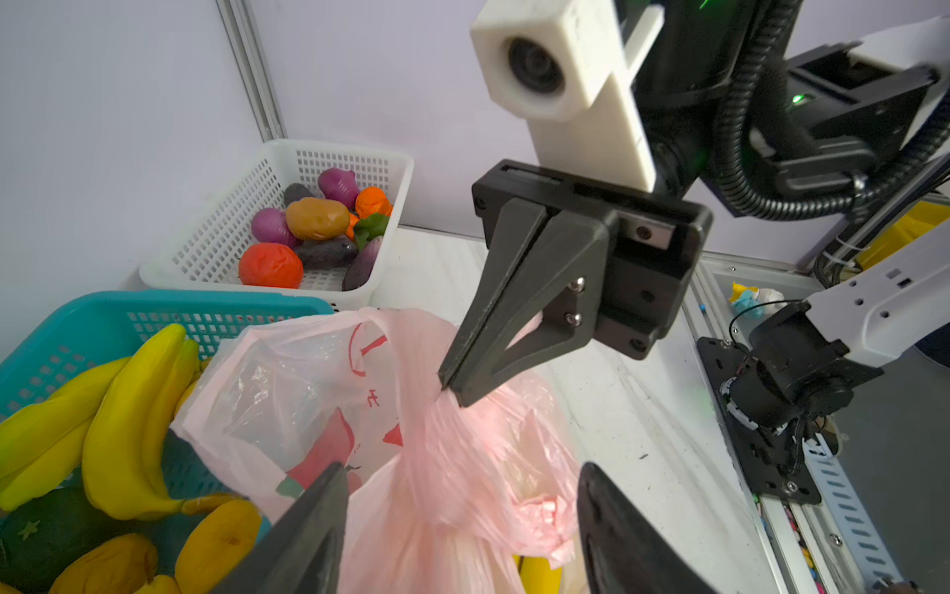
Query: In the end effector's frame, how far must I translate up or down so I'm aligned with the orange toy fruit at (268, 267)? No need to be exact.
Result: down by 3 in
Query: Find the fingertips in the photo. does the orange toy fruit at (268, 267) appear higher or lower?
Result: higher
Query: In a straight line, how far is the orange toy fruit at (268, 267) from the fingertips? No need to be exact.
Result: 17 in
